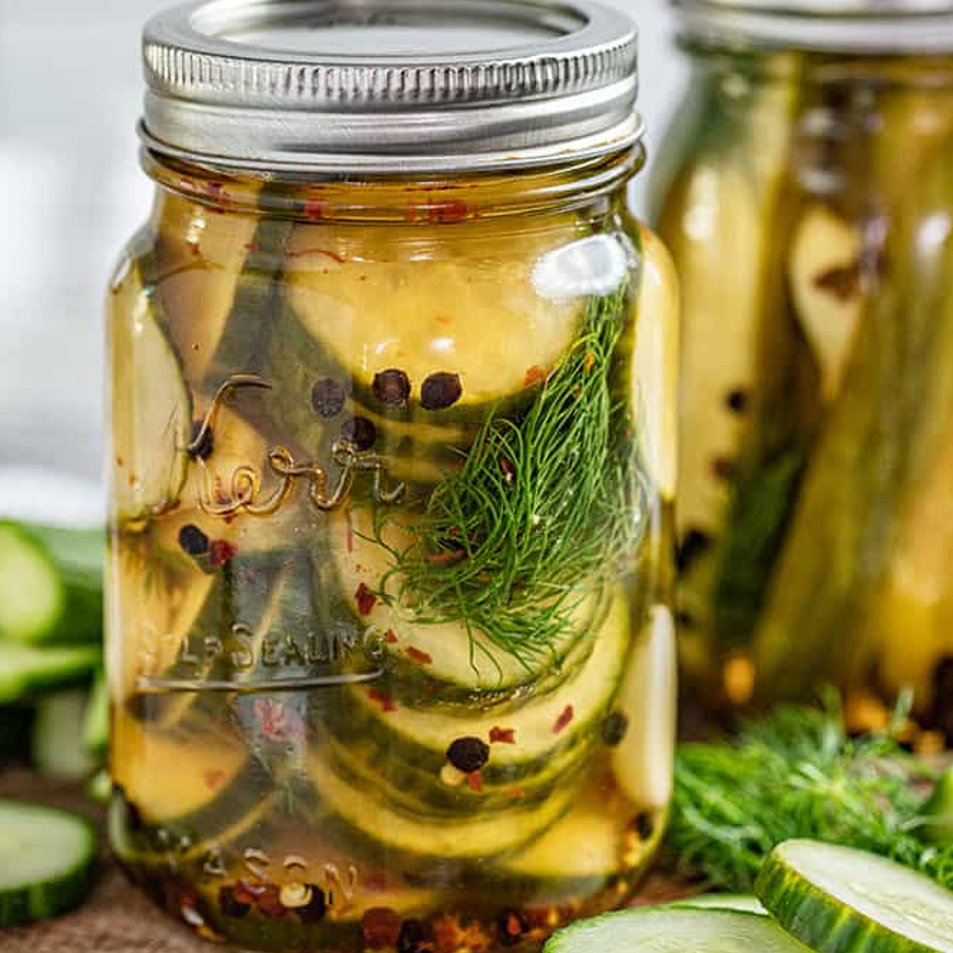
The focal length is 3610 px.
sensor-to-silver metal jar lid seen at (391,78) distance - 50 centimeters
straight-line distance the fresh dill sprig seen at (533,508) to the silver metal jar lid seen at (391,78) - 6 centimeters
the glass mason jar seen at (390,475) depth from viewpoint - 51 centimeters
depth reading for the sliced cucumber seen at (427,311) - 51 centimeters
